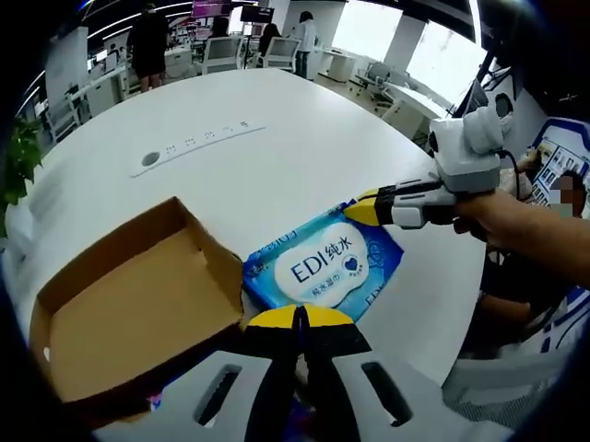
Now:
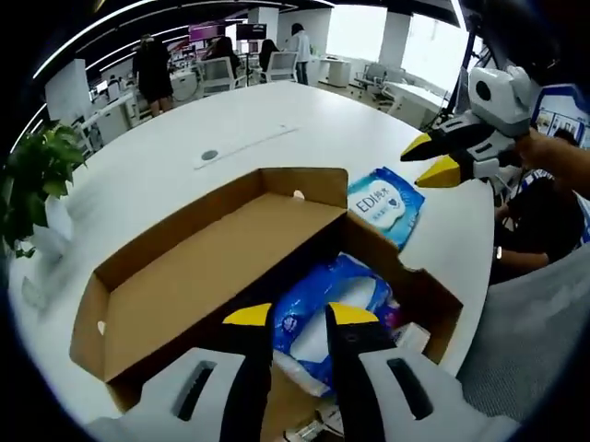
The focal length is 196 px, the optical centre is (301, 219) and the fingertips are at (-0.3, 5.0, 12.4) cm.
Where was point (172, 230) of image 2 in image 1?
[95, 263]
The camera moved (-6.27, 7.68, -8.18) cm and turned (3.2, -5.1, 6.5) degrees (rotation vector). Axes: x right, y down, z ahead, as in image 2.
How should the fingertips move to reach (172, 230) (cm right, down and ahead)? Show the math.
In image 1: (95, 263)
Lens distortion: too large to triangulate
Depth ≈ 21.2 cm
Right of the camera ≈ -16.6 cm
Down from the camera ≈ 1.4 cm
From the fingertips = (right, down, depth) - fingertips = (-16.6, 1.4, 21.2) - (-0.3, 5.0, 12.4) = (-16.3, -3.6, 8.8) cm
Would the fingertips close on that exact spot? no
